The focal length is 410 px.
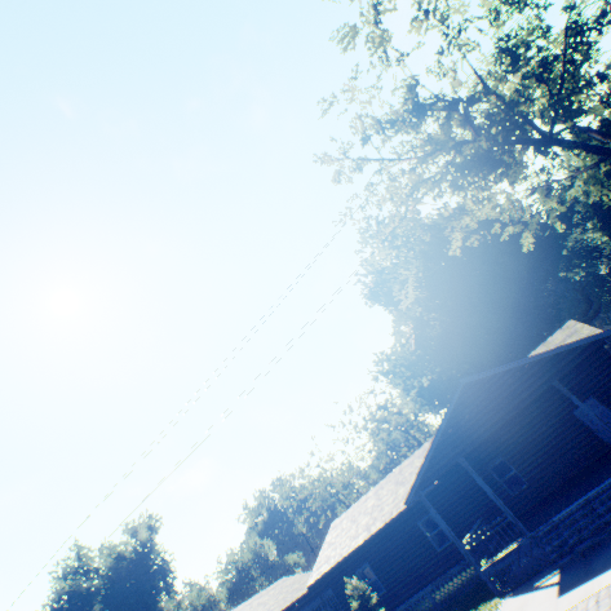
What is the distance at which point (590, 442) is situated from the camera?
21020mm

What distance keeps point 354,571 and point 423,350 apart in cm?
2175

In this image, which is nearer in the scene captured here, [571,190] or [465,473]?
[465,473]

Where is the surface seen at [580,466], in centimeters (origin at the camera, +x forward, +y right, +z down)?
(2001, 1206, 708)

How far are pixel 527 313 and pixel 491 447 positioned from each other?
69.0ft

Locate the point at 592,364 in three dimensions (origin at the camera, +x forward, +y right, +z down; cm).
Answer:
(2142, 1356, 275)

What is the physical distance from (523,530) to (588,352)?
291 inches

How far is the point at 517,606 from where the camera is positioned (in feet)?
50.9

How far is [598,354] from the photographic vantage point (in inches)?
841

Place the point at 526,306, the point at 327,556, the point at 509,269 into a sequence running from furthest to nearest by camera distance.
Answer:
the point at 509,269
the point at 526,306
the point at 327,556

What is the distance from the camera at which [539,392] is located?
706 inches

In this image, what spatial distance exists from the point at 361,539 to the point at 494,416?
454 inches

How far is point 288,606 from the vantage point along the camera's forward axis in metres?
32.2

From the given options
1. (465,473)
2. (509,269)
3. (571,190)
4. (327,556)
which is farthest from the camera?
(571,190)

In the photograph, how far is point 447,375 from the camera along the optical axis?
153ft

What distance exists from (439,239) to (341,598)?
105ft

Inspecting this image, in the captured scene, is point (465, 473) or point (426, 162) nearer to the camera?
point (426, 162)

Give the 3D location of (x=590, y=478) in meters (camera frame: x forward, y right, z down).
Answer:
(19.36, 12.07, 7.32)

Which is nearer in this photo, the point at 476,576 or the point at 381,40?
the point at 381,40

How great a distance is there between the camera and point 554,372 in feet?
58.3

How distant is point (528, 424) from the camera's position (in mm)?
22315

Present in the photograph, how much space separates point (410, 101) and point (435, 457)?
50.3 feet

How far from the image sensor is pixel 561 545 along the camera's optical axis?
55.6 feet
